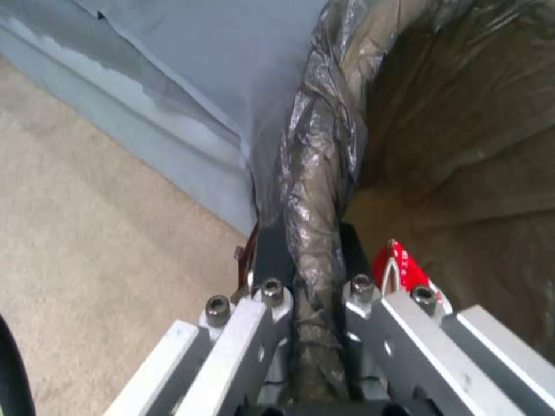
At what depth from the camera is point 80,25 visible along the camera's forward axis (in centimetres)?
48.4

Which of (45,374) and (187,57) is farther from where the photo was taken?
(45,374)

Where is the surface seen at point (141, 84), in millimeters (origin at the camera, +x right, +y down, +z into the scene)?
(-220, -154, 453)

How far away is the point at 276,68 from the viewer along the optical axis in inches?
14.91

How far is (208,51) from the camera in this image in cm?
39.2

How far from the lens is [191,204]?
67.5 centimetres

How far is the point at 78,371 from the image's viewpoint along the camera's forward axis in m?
0.505

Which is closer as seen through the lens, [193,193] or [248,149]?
[248,149]

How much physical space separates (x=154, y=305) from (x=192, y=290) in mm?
77

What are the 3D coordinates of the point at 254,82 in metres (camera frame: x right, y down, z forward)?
(-0.030, -0.127, 0.370)

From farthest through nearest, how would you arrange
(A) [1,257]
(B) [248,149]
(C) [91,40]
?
1. (A) [1,257]
2. (C) [91,40]
3. (B) [248,149]

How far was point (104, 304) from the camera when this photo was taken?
56.5cm

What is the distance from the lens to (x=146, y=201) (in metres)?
0.682

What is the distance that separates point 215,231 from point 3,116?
2.434 ft

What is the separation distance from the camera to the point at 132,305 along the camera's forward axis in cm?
56.2

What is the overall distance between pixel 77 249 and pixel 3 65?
0.759 m

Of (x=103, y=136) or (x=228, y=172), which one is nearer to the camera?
(x=228, y=172)

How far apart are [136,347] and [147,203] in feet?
0.865

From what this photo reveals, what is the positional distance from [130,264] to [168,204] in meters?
0.134

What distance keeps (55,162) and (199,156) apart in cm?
47.7

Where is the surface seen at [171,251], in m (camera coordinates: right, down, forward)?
(-0.233, 0.068, 0.618)

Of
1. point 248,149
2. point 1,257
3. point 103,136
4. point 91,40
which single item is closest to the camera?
point 248,149

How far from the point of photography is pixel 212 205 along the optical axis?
633 millimetres
